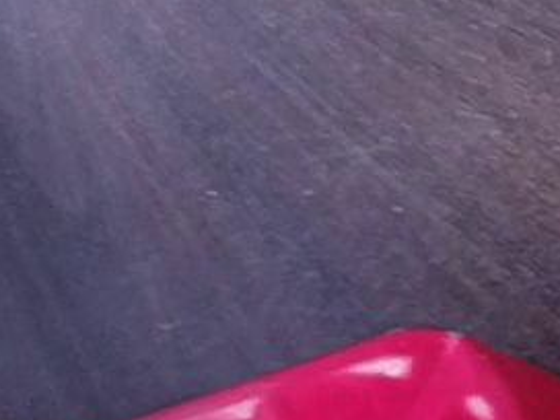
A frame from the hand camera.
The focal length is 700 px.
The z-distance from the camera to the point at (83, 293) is 27.5 cm.
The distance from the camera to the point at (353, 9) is 24.1 cm.
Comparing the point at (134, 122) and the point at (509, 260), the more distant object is the point at (134, 122).
